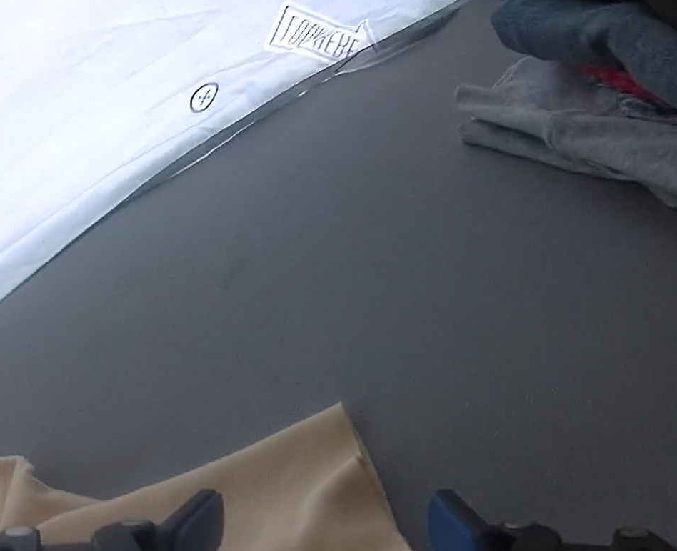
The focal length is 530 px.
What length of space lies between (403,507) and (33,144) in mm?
341

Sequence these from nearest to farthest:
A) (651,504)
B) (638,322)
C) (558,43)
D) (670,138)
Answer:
(651,504) → (638,322) → (670,138) → (558,43)

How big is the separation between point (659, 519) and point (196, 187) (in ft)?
1.22

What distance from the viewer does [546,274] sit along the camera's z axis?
232 millimetres

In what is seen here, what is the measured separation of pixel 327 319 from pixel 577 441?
5.03 inches

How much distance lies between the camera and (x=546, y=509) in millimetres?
155

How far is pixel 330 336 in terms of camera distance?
244 millimetres

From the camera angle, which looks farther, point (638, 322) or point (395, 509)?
point (638, 322)

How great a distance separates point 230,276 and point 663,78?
0.25m

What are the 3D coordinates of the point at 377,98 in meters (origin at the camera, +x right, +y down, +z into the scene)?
(0.032, -0.145, 0.422)

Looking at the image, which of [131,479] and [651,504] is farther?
[131,479]

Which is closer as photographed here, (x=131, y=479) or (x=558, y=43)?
(x=131, y=479)

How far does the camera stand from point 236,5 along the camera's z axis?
0.38 m

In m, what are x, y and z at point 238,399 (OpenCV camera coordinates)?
(-0.045, 0.055, 0.233)

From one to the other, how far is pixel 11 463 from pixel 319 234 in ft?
0.69

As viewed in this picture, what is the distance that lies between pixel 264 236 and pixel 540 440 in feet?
0.67

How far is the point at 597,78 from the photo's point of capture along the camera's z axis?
28.0 cm

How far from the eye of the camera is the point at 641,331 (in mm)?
194

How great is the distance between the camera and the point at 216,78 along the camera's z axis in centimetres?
40.8

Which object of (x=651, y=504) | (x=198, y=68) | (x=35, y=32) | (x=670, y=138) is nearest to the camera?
(x=651, y=504)

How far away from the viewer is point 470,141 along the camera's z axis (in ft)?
1.09

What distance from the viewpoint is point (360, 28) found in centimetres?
47.4

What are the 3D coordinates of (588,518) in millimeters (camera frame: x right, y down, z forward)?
(83, 76, 147)
